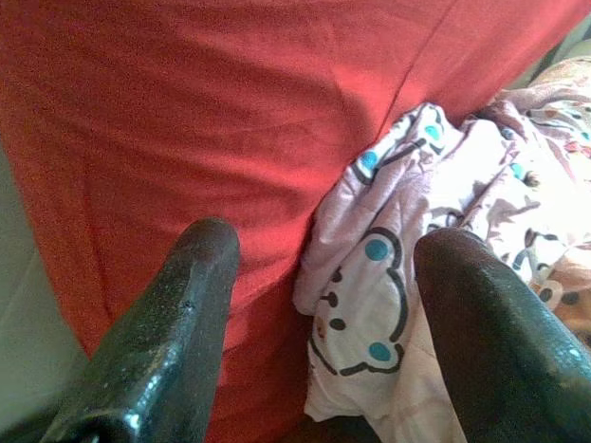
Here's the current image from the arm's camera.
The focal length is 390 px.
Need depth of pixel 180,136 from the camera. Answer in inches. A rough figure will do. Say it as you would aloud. seven inches
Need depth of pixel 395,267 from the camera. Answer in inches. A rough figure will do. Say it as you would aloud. seventeen inches
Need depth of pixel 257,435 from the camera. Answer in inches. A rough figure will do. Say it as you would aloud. twenty-four inches
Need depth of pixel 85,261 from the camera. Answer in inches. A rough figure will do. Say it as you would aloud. ten inches
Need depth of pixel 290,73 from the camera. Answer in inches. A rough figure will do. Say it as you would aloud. eight inches
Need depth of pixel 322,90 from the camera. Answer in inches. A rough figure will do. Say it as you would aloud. nine inches
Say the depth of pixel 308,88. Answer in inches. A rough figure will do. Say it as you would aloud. eight inches
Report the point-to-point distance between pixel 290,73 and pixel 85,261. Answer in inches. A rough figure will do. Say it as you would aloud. seven inches
